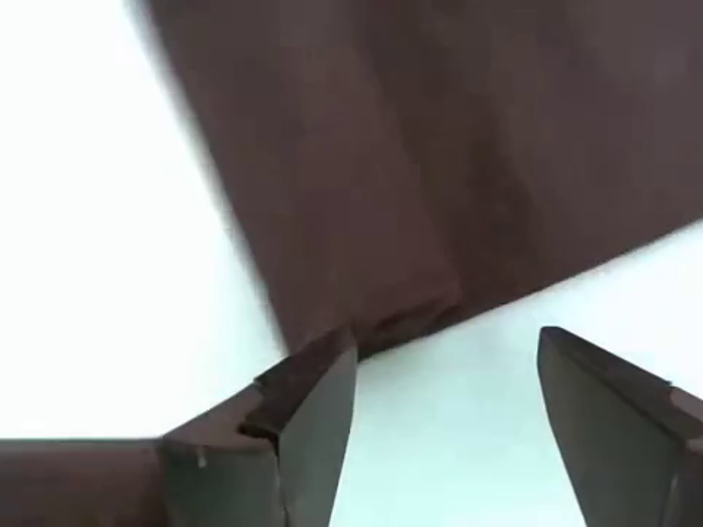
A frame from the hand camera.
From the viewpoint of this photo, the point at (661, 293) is 14.1cm away.
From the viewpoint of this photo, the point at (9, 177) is 19.4cm away.
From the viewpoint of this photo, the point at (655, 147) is 14.5cm away.
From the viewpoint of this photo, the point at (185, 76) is 18.2cm away.
